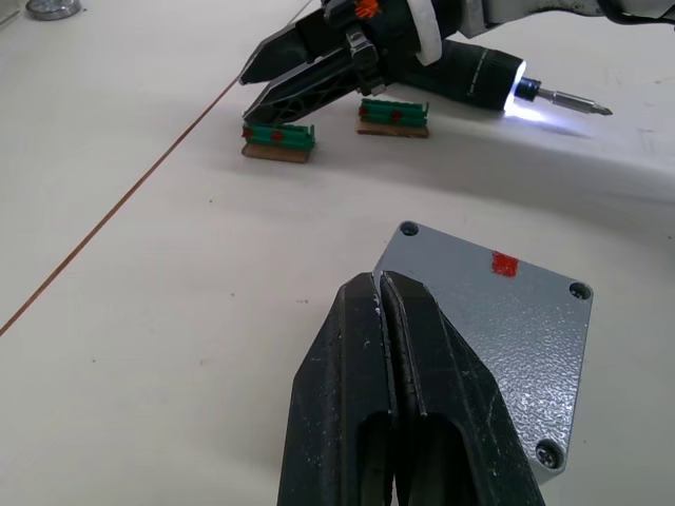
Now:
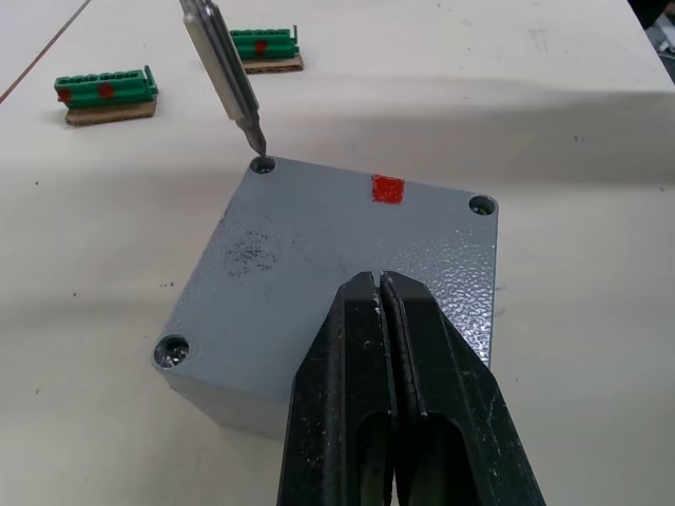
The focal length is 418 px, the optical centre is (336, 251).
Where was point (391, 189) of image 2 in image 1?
[507, 265]
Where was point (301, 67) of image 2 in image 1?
[426, 137]
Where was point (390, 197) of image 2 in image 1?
[506, 271]
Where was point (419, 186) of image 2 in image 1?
[531, 266]
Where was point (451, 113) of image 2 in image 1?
[554, 198]
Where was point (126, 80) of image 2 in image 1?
[293, 132]
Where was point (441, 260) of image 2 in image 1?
[537, 327]
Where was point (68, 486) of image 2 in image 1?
[226, 430]
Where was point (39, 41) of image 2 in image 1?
[224, 86]
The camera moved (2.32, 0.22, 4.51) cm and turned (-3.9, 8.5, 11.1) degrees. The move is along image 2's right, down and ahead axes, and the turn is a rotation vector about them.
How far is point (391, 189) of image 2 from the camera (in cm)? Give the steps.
Same point in image 1: (507, 265)
Lens distortion: small
With the camera's turn undone = (507, 265) rotated by (3.9, -8.5, -11.1) degrees = (436, 211)
Parallax in x = 436 - 391 = 45 px
Pixels from centre = 436 - 336 = 100 px
Depth = (focal length × move right - pixels from centre × move ahead) / parallax = (418 × 2.32 - 100 × 4.51) / 45 = (969.76 - 451) / 45 = 518.76 / 45 = 11.5 cm
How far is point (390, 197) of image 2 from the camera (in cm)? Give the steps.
Same point in image 1: (506, 271)
Lens distortion: small
With the camera's turn undone = (506, 271) rotated by (3.9, -8.5, -11.1) degrees = (436, 217)
Parallax in x = 436 - 390 = 46 px
Pixels from centre = 436 - 336 = 100 px
Depth = (focal length × move right - pixels from centre × move ahead) / parallax = (418 × 2.32 - 100 × 4.51) / 46 = (969.76 - 451) / 46 = 518.76 / 46 = 11.3 cm
